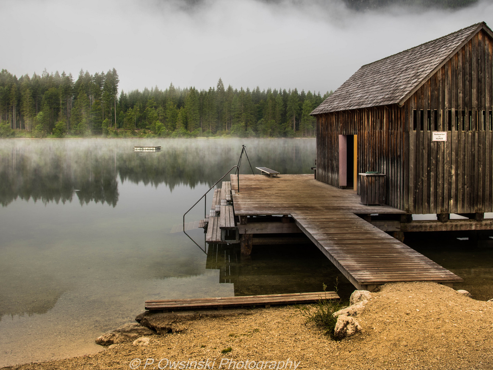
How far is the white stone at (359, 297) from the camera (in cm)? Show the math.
Endpoints: (349, 297), (371, 296)
Actual span: about 34.9 cm
Span in the image = sqrt((371 - 349)^2 + (297 - 296)^2) = 22 px
Focal length: about 400 px
Distance = focal length * actual span / span in the image = 400 * 34.9 / 22 = 634.5 cm
